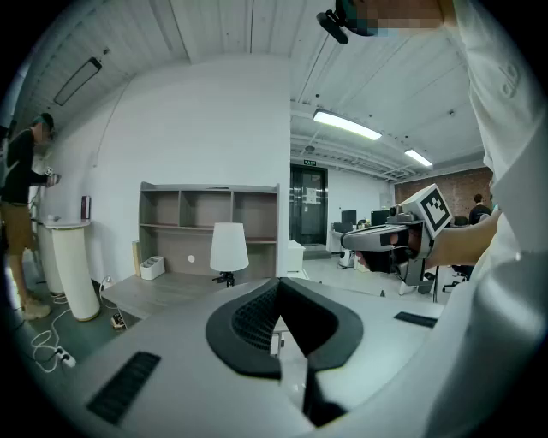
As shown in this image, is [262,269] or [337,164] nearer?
[262,269]

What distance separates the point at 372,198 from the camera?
4298 millimetres

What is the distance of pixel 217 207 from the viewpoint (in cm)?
79.0

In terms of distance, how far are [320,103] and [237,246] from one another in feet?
8.116

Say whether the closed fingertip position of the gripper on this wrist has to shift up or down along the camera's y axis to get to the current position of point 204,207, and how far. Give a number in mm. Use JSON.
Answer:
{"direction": "up", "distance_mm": 116}

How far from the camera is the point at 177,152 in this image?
740mm

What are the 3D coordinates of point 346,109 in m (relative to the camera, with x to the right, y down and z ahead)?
(1.216, -1.876, 1.682)

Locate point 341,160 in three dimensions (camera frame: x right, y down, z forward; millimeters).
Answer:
(2154, -1883, 3816)

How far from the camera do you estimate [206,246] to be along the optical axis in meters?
0.775

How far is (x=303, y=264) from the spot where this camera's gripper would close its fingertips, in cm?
313.1

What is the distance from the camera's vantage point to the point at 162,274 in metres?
0.662

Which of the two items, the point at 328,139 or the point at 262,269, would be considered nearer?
the point at 262,269

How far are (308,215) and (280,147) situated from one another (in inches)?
124.03

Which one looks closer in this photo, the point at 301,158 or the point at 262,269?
the point at 262,269

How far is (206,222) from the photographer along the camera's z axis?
0.778 m

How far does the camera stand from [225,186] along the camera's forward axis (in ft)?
2.608

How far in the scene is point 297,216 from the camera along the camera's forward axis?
377.0 cm

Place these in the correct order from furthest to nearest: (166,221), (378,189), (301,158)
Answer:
(378,189) → (301,158) → (166,221)

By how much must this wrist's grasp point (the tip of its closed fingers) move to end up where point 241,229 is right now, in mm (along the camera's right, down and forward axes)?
(-146, -2, 401)

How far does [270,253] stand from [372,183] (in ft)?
17.786

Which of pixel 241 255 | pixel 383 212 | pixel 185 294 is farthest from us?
pixel 383 212

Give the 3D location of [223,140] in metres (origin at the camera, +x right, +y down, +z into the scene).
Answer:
(-0.367, -0.539, 0.797)

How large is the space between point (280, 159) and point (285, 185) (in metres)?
0.190

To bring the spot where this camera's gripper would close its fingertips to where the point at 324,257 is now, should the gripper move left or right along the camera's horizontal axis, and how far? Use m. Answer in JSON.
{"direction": "right", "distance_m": 1.339}

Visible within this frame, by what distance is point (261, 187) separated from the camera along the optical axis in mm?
822

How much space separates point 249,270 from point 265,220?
358 millimetres

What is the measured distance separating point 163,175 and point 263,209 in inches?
29.89
